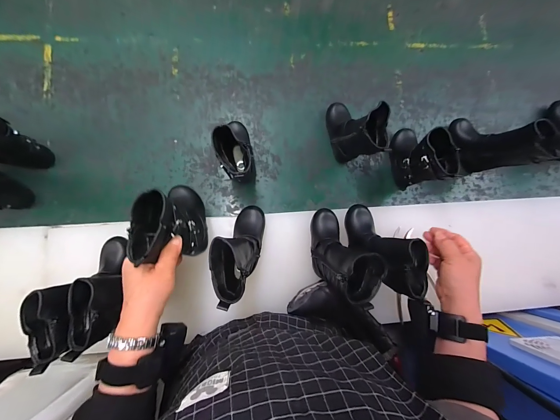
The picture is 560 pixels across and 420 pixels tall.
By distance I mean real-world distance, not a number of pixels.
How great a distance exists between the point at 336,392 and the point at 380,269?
21.1 cm

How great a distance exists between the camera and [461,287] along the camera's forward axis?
0.374 meters

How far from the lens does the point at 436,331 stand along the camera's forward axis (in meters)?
0.390

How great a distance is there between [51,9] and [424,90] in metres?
0.900

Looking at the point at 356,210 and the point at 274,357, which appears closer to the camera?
the point at 274,357

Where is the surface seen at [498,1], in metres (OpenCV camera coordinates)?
(0.599, -0.570, 0.697)

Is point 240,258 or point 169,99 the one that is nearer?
point 240,258

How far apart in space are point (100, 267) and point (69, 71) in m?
0.446

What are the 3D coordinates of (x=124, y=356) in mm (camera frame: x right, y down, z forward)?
(-175, 165, 288)

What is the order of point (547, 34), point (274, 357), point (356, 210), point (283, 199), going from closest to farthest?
point (274, 357) → point (356, 210) → point (283, 199) → point (547, 34)

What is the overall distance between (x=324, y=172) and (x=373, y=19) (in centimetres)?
42.2

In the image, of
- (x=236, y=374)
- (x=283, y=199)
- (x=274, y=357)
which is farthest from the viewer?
(x=283, y=199)

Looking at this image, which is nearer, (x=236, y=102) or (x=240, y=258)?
(x=240, y=258)

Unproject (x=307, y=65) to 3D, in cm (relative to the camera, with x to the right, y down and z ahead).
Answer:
(6.6, -35.0, 61.8)

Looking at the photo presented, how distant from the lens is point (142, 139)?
56.7cm

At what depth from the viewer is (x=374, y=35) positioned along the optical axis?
2.132 ft

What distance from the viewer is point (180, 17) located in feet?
1.964

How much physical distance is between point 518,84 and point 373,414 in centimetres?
91.7

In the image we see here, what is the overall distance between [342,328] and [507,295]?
1.758ft

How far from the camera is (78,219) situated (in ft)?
1.745

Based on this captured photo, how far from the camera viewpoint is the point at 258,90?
60.3cm

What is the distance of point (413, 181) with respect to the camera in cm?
56.0

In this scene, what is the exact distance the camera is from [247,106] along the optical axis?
0.600m
